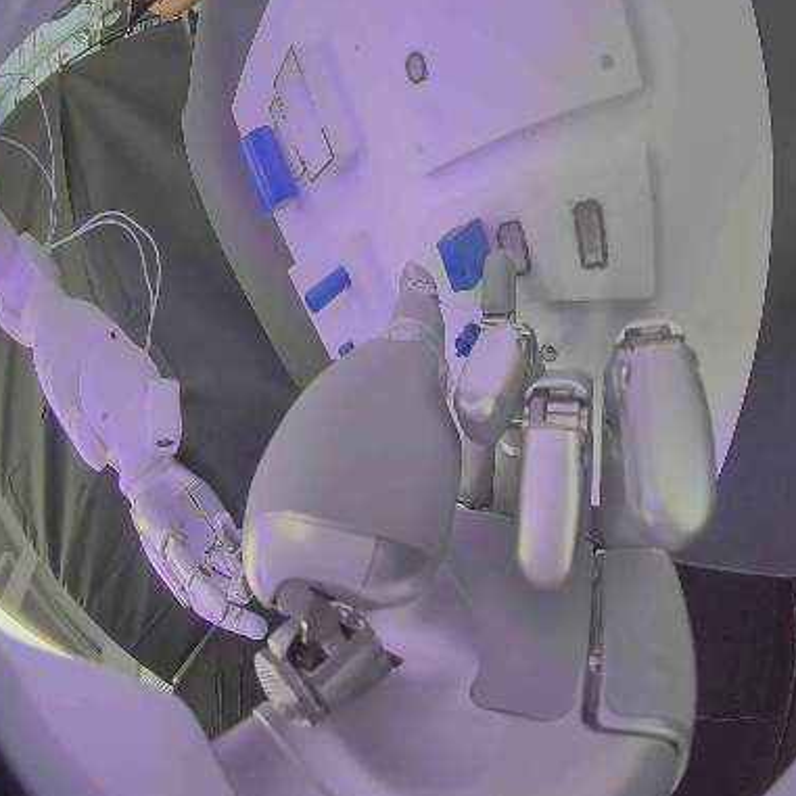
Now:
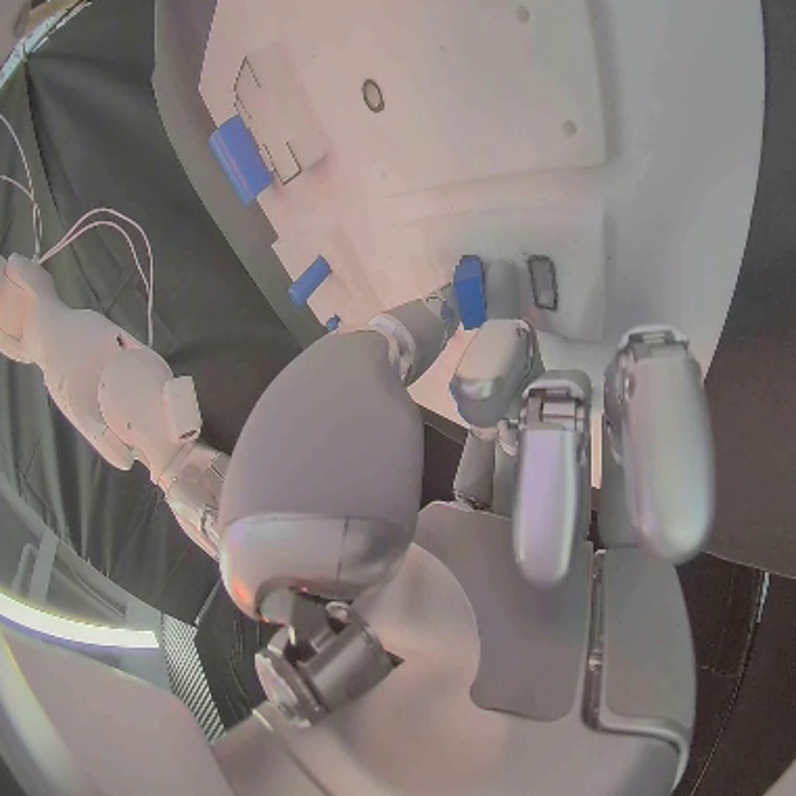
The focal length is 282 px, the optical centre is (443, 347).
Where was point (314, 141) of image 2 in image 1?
[348, 131]
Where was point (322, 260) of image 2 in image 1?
[342, 269]
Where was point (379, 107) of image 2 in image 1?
[421, 78]
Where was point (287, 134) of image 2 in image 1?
[322, 119]
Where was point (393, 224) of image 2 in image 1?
[424, 212]
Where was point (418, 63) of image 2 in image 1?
[464, 27]
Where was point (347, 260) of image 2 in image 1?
[368, 266]
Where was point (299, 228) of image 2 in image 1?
[319, 245]
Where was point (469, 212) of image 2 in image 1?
[508, 174]
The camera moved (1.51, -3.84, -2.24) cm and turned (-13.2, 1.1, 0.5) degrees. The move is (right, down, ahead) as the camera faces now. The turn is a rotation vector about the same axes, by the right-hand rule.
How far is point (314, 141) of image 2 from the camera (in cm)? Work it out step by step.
Same point in image 1: (348, 131)
Lens distortion: too large to triangulate
Depth by eye ≈ 14.4 cm
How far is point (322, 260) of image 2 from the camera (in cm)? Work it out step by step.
Same point in image 1: (342, 269)
Lens distortion: too large to triangulate
Depth by eye ≈ 21.9 cm
